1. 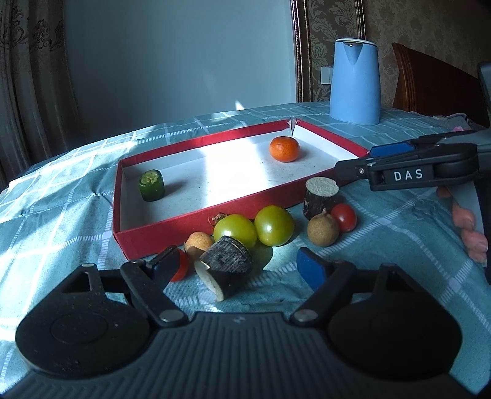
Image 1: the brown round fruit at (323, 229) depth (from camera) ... 176 mm.
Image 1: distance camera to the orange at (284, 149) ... 313 mm.
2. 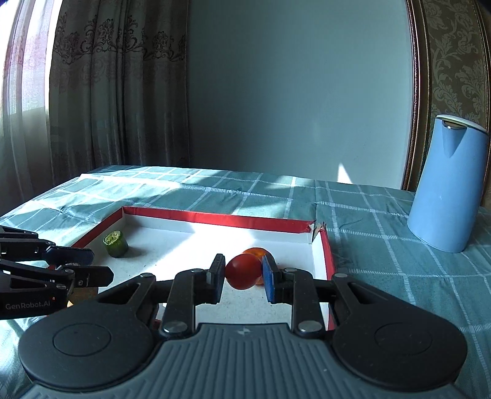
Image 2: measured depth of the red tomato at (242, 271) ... 128 mm.
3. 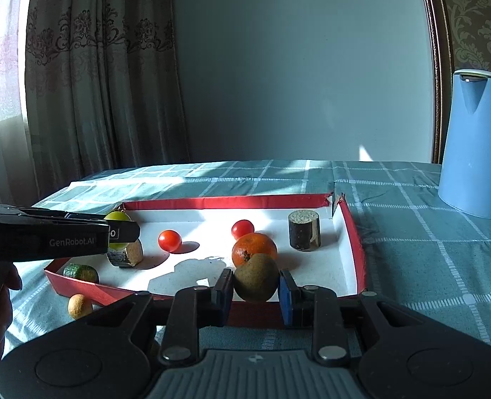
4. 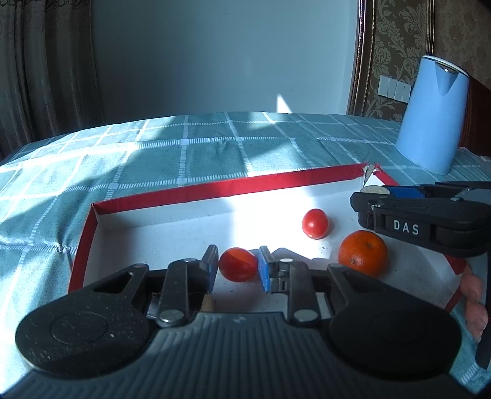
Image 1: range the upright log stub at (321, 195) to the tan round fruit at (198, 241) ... 115 mm.
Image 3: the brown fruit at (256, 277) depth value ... 129 mm.
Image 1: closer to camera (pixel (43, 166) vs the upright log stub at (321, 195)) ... The upright log stub at (321, 195).
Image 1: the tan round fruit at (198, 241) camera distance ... 175 mm.
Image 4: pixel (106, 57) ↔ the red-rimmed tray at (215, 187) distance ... 1108 mm.
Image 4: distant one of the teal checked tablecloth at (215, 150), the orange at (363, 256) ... The teal checked tablecloth.
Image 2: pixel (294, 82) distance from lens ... 953 mm.
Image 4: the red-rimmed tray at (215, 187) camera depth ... 212 mm.
